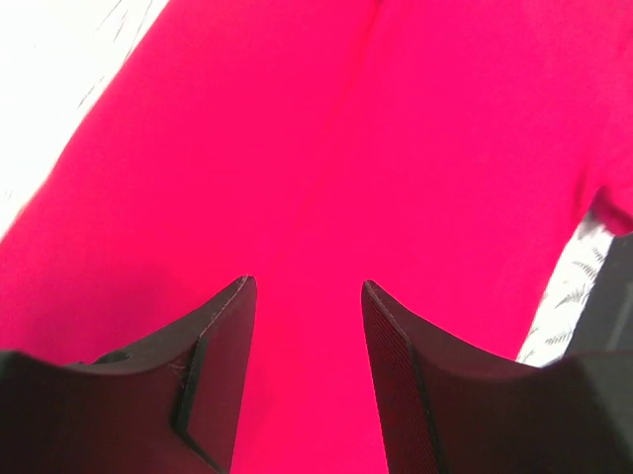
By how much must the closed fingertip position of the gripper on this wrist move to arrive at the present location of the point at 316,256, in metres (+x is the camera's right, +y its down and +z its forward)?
(0.006, -0.008, 0.090)

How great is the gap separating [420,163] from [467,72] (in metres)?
0.078

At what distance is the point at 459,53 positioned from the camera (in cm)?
27.2

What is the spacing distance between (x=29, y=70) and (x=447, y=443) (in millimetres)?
225

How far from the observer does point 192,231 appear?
0.685 ft

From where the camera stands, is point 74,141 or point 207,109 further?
point 207,109

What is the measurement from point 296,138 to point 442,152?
0.110 meters

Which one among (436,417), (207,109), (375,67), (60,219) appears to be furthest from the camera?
(375,67)

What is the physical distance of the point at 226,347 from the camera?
102 mm

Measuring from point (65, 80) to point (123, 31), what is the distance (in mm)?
38

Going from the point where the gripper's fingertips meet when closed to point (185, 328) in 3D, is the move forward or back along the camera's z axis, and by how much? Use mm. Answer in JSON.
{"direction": "back", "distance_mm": 56}

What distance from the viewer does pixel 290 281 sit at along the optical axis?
0.767 feet

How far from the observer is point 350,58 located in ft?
0.783

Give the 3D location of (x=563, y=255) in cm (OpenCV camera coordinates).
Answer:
(21.6, 1.2, 32.6)

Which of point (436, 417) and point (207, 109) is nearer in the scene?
point (436, 417)

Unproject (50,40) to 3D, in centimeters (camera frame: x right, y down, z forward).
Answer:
(-12.4, -9.6, 18.4)

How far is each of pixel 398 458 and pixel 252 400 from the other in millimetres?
158

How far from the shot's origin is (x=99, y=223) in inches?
7.53

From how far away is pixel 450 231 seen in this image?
0.278 m

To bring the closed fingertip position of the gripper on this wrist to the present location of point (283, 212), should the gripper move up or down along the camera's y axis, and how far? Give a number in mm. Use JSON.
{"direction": "up", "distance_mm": 34}

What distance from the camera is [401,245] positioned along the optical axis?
0.861 feet

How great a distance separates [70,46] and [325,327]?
0.204 meters

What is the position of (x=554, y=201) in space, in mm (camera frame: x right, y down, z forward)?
(201, -32, 314)

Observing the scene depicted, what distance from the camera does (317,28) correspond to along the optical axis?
229 mm

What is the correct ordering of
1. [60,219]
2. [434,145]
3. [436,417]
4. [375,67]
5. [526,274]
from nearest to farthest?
[436,417] → [60,219] → [375,67] → [434,145] → [526,274]

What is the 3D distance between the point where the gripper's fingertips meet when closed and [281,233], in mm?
84
